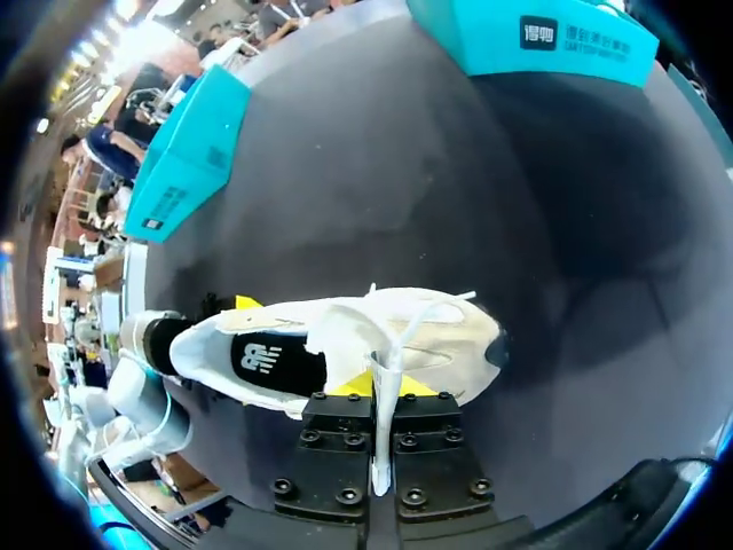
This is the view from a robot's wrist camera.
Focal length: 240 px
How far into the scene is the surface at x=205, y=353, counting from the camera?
It's roughly 194 millimeters from the lens.
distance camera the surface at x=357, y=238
I'd estimate 234 millimeters.
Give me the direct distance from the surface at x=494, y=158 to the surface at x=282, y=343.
Close to 271 millimeters.
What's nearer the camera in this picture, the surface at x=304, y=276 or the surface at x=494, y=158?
The surface at x=494, y=158 is nearer.
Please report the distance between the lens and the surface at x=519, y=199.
I'd say 184 millimeters.
